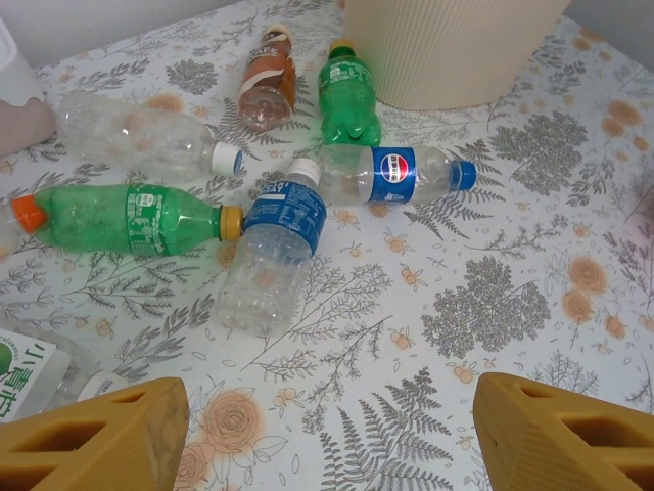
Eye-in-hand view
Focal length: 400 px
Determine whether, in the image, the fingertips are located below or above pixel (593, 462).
above
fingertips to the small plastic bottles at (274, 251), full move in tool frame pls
4.2cm to the left, 6.5cm down, 21.0cm forward
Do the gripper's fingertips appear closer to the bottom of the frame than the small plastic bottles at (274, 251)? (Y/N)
Y
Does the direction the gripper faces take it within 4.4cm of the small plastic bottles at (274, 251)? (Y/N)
N
